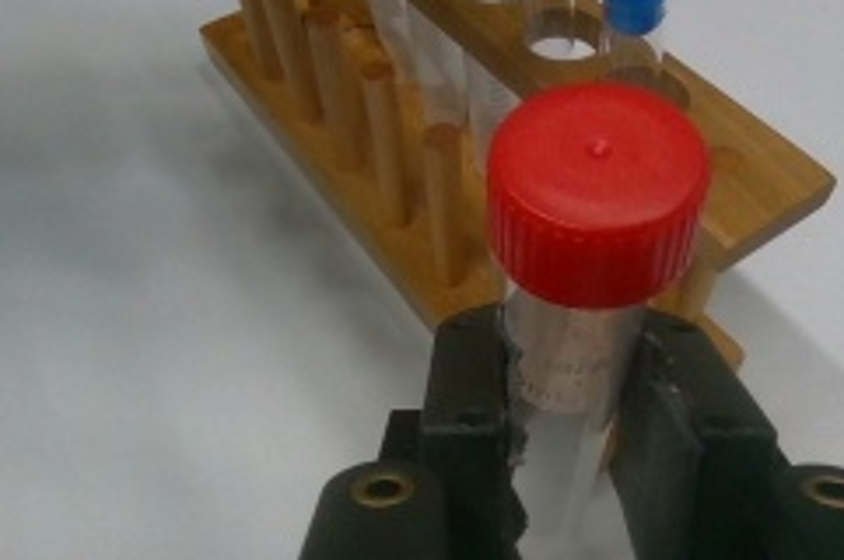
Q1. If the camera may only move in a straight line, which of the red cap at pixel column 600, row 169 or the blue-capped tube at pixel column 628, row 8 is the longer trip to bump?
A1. the blue-capped tube

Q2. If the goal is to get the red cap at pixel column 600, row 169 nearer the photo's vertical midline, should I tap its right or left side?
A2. right

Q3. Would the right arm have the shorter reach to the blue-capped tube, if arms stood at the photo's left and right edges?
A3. yes

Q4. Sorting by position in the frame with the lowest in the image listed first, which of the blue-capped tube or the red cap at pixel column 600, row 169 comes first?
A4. the red cap

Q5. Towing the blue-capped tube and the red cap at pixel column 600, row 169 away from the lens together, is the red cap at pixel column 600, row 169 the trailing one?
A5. yes

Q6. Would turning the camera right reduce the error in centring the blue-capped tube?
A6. yes

